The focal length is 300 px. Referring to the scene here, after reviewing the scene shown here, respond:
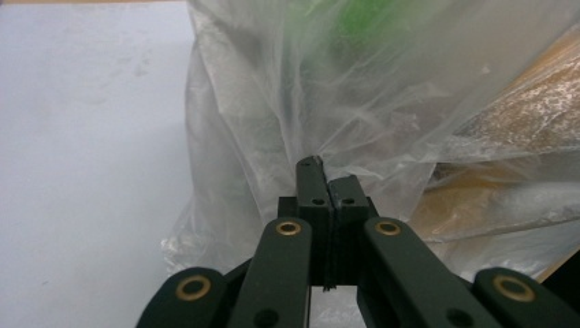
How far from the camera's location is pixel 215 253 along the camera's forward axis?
176 mm

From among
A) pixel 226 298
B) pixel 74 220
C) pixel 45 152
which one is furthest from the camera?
pixel 45 152

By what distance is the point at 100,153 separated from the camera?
0.712 feet

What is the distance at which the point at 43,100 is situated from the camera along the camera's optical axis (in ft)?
0.808

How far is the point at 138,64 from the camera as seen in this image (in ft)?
0.996

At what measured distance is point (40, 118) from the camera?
232 millimetres

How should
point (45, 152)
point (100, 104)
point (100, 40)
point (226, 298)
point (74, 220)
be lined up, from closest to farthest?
point (226, 298), point (74, 220), point (45, 152), point (100, 104), point (100, 40)

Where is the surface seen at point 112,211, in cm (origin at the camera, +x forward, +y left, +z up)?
(18.7, 11.2, -3.0)

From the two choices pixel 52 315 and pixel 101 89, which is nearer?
pixel 52 315

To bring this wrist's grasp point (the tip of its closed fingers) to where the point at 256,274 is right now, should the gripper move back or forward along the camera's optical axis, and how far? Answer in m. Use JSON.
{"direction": "back", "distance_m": 0.056}

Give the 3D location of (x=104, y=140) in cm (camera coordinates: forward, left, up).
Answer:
(22.7, 14.3, 1.9)

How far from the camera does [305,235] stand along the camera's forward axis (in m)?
0.069

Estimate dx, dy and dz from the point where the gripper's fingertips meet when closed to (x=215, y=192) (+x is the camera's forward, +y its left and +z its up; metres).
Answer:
(0.086, 0.060, -0.011)

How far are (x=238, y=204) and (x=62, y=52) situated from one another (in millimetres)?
265

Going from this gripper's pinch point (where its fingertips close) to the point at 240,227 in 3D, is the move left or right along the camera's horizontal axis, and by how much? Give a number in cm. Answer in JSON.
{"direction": "left", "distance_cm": 4.1}

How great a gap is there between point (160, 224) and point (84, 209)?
0.049 m

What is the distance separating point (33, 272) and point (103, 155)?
8.8cm

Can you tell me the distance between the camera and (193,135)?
238 mm

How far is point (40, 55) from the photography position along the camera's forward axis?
28.9 centimetres

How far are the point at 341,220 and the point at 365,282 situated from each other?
17mm

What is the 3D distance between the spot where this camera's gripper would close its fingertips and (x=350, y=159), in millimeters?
30

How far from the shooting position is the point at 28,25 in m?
0.324

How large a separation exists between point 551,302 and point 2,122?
0.320 meters

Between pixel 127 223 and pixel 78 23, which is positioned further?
pixel 78 23

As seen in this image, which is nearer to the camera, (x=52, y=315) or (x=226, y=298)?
(x=226, y=298)

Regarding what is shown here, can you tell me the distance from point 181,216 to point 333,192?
13.1 centimetres

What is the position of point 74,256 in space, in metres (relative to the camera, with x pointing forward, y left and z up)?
(0.164, 0.120, -0.051)
